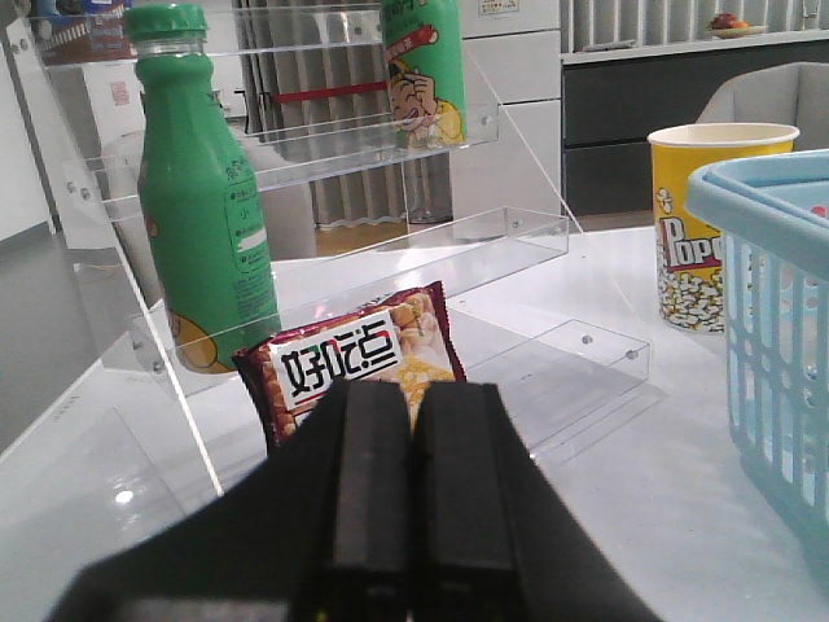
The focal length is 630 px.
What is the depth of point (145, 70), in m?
0.334
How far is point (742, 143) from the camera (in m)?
0.516
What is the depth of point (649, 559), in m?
0.347
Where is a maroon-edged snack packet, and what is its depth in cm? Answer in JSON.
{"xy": [393, 340], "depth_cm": 38.9}
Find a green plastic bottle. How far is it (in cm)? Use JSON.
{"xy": [197, 180], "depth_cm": 34.6}
